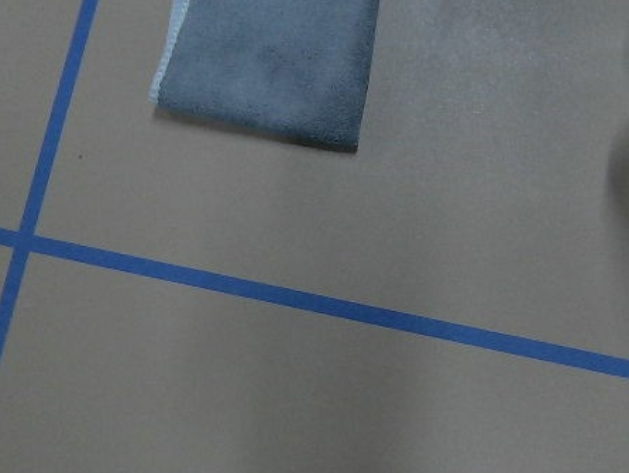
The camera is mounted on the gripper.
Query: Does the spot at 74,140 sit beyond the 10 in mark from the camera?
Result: Yes.
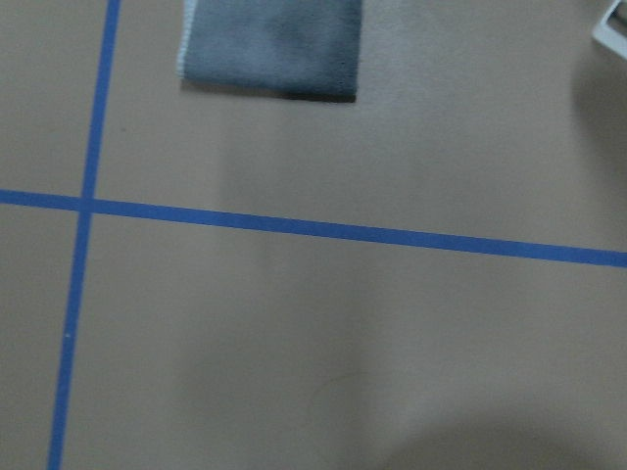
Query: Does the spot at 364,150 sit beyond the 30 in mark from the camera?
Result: No.
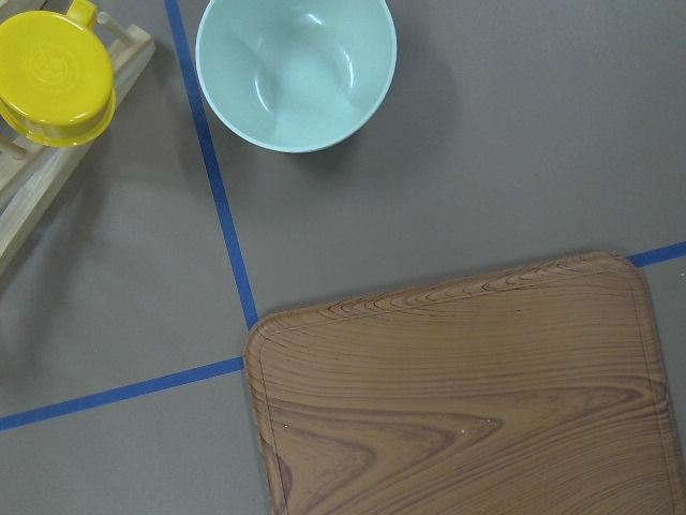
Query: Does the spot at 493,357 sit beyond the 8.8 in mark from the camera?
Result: Yes.
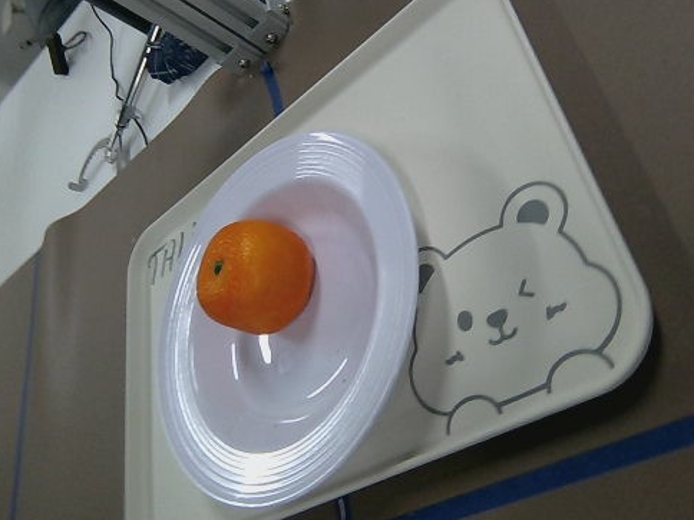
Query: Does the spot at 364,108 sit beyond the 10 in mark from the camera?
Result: Yes.
